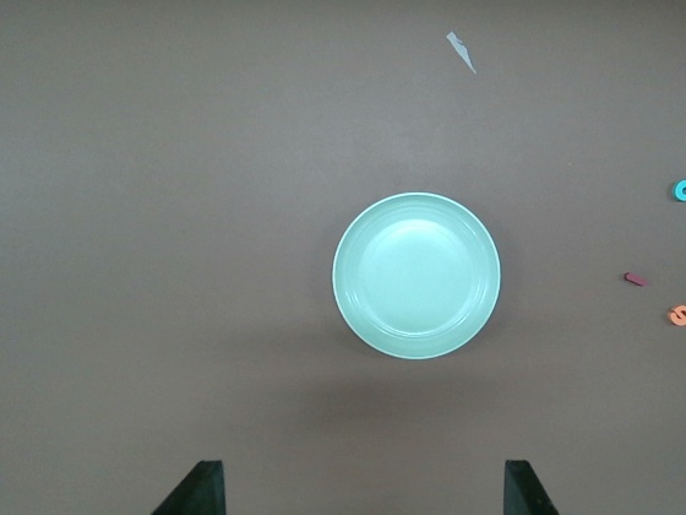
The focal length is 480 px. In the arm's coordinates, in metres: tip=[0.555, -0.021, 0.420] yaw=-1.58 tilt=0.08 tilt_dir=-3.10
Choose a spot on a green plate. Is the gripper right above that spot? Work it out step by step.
Green plate: pixel (418, 266)
Going straight down, the gripper lands at: (386, 285)
Error right in the image: about 0.040 m
Error up in the image: about 0.022 m
Image right, in the arm's axes = (cos(yaw), sin(yaw)) = (cos(-1.58), sin(-1.58)) = (-0.009, -1.000)
Image up, in the arm's axes = (-sin(yaw), cos(yaw)) = (1.000, -0.009)
Move = error right * image right + error up * image up = 0.040 * (-0.009, -1.000) + 0.022 * (1.000, -0.009) = (0.022, -0.040) m
Target = tip + move = (0.555, -0.021) + (0.022, -0.040) = (0.577, -0.061) m
Distance to move = sqrt(0.022^2 + (-0.040)^2) = 0.046 m
Lined up (within 0.02 m)? 0.046 >= 0.02, so no
